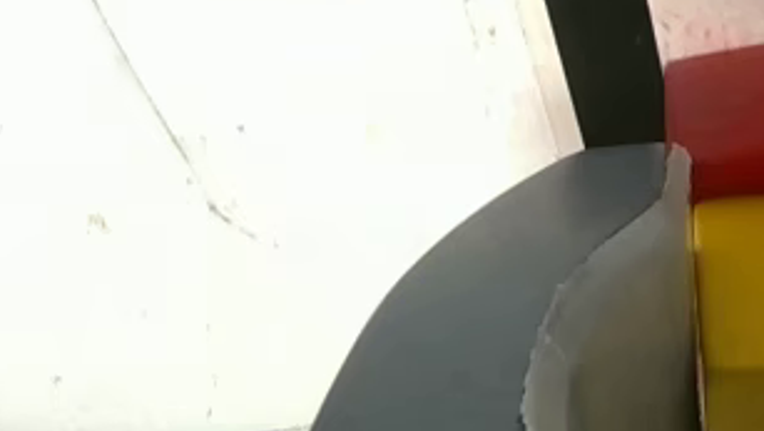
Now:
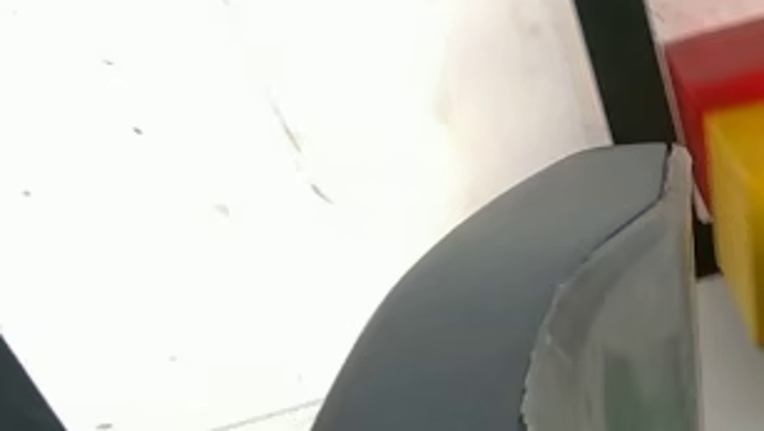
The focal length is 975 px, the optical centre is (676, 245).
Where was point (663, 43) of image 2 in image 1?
[668, 63]
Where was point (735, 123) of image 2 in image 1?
[728, 233]
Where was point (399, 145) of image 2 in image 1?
[314, 164]
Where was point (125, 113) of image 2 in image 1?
out of view
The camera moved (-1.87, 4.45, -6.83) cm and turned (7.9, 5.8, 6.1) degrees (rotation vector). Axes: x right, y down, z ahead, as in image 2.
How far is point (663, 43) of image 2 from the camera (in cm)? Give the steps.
Same point in image 1: (668, 63)
Lens distortion: small
Corrected for the turn = (668, 63) rotated by (-7.9, -5.8, -6.1) degrees = (558, 206)
Disparity in y = 206 - 43 = 163 px
Pixels from centre = 206 - 245 = -39 px
Depth = (focal length * move down - pixels from centre * move ahead) / disparity = (975 * 4.45 - (-39) * (-6.83)) / 163 = (4338.75 - 266.37) / 163 = 4072.38 / 163 = 25.0 cm
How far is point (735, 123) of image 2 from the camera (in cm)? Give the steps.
Same point in image 1: (728, 233)
Lens distortion: small
Corrected for the turn = (728, 233) rotated by (-7.9, -5.8, -6.1) degrees = (635, 368)
Disparity in y = 368 - 123 = 245 px
Pixels from centre = 368 - 245 = 123 px
Depth = (focal length * move down - pixels from centre * move ahead) / disparity = (975 * 4.45 - 123 * (-6.83)) / 245 = (4338.75 - (-840.09)) / 245 = 5178.84 / 245 = 21.1 cm
